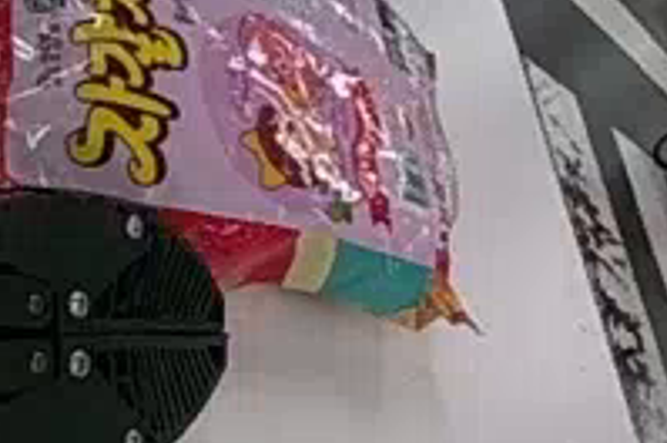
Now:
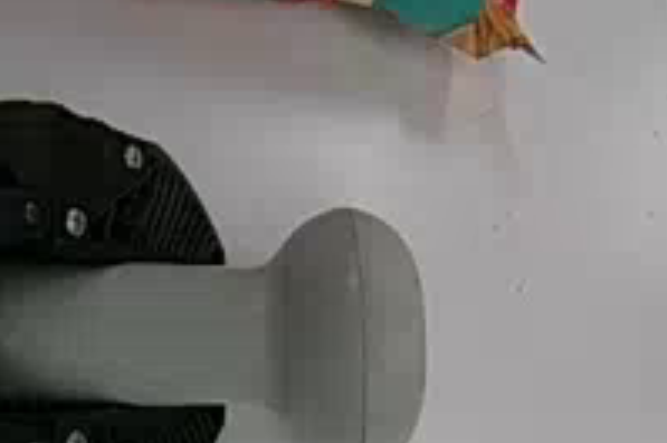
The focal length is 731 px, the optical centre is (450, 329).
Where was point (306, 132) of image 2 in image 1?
[248, 424]
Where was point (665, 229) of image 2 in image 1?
out of view
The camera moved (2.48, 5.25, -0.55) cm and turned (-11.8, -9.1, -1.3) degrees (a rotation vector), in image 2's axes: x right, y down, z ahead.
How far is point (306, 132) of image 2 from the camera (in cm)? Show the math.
In image 1: (248, 424)
Lens distortion: small
Corrected for the turn = (248, 424) rotated by (11.8, 9.1, 1.3) degrees = (369, 269)
Shift in y = 269 - 132 = 137 px
Pixels from centre = 269 - 329 = -60 px
Depth = (focal length · move down - pixels from centre · move ahead) / shift = (731 · 5.25 - (-60) · (-0.55)) / 137 = (3837.75 - 33) / 137 = 3804.75 / 137 = 27.8 cm
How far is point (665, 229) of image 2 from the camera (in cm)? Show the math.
In image 1: out of view, so can't triangulate
Depth ≈ 43.2 cm
